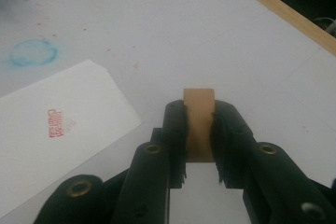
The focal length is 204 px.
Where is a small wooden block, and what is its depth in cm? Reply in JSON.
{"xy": [199, 122], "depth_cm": 9.9}
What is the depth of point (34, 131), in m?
0.194
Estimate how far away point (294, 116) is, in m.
0.265
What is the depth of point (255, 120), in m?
0.250
